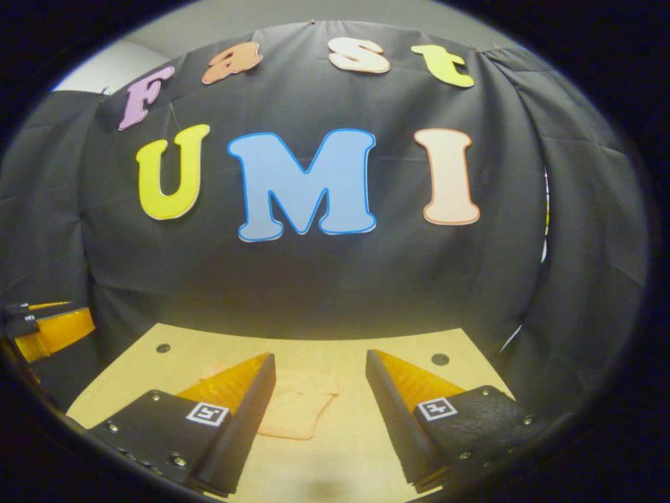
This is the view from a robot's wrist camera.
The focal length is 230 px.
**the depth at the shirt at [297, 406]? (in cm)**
Roughly 35.2 cm.

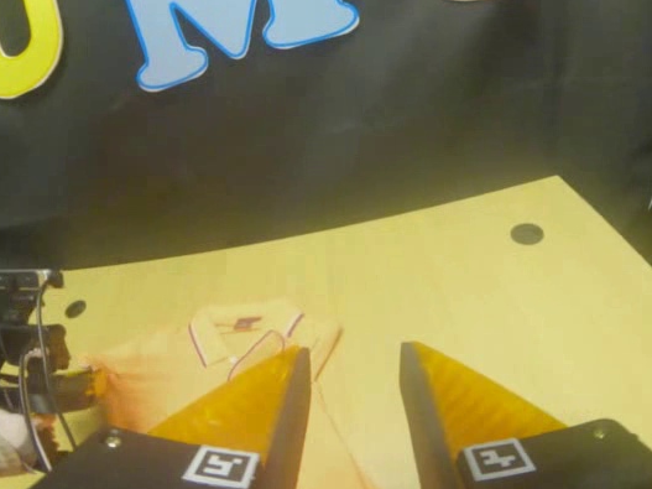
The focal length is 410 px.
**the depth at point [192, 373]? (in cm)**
Roughly 47.2 cm.

